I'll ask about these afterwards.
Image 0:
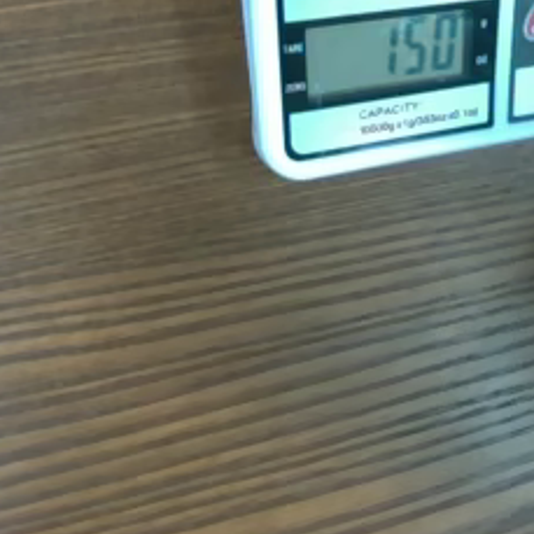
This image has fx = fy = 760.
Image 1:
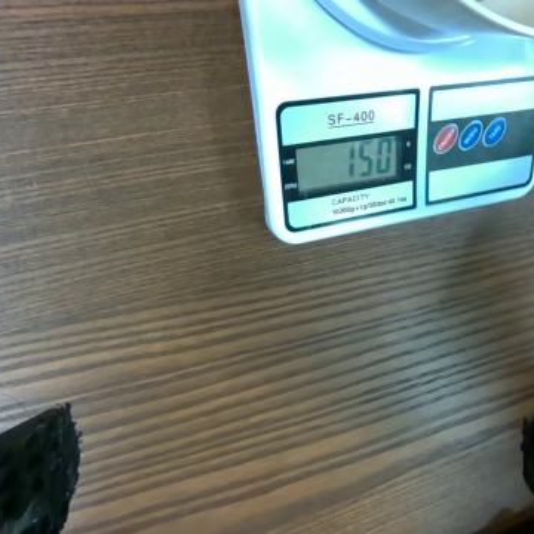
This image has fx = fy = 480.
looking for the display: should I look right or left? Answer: right
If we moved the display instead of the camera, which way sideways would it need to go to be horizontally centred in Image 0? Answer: left
